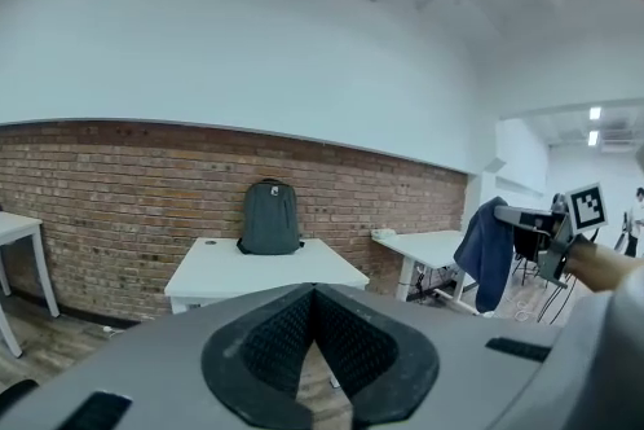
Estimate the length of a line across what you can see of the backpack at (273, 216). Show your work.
Actual size ≈ 29.2 cm
Edge pixels: (243, 216), (298, 216)
Size in pixels = 298 - 243 = 55 px
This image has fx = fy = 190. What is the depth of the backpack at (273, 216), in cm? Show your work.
Distance = focal length · actual size / size in pixels = 190 · 29.2 / 55 = 100.9 cm
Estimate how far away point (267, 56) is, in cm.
99.5
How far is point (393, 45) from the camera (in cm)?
127.3
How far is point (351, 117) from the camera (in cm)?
120.3
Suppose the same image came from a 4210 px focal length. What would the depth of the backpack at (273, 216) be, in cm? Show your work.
Distance = focal length · actual size / size in pixels = 4210 · 29.2 / 55 = 2235.1 cm
